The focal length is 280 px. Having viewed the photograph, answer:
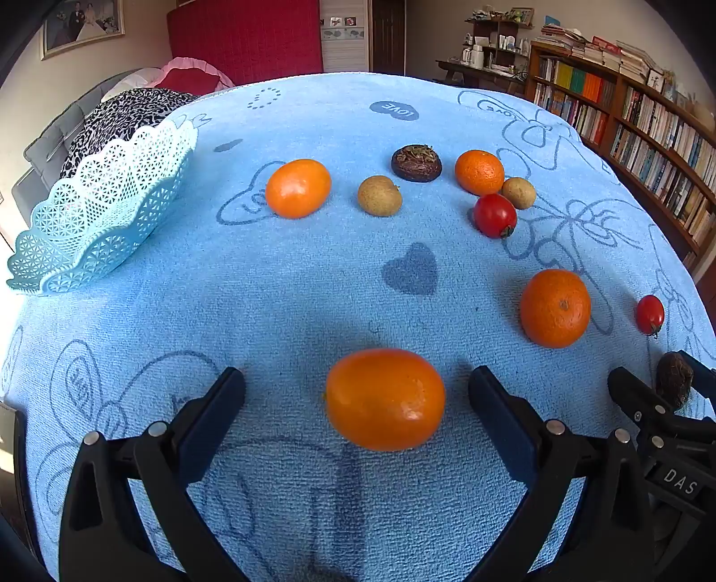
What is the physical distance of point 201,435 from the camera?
0.068 m

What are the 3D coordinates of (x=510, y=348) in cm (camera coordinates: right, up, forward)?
(7.4, -2.6, 11.5)

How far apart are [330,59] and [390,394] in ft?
12.155

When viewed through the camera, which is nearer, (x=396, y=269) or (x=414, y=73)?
(x=396, y=269)

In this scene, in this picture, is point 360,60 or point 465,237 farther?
point 360,60

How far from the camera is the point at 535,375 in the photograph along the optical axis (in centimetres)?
10.5

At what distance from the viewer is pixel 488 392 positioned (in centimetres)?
8.6

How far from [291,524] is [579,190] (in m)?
0.356

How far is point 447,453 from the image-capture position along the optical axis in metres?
0.089

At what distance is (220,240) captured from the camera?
16.1cm

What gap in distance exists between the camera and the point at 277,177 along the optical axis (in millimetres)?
153

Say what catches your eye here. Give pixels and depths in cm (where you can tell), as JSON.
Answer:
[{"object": "pale blue plastic basket", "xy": [103, 211]}, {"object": "dimpled tangerine", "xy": [555, 308], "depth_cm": 9.8}, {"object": "blue terry towel", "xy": [287, 278], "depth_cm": 14.2}]

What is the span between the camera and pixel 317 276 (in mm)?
142

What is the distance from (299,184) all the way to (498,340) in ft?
0.456

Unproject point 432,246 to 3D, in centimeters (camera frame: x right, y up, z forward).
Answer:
(4.5, 2.8, 15.5)

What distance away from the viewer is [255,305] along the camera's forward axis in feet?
0.431

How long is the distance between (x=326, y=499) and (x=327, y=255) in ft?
0.392

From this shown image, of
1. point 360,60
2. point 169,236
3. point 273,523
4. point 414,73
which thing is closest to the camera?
point 273,523
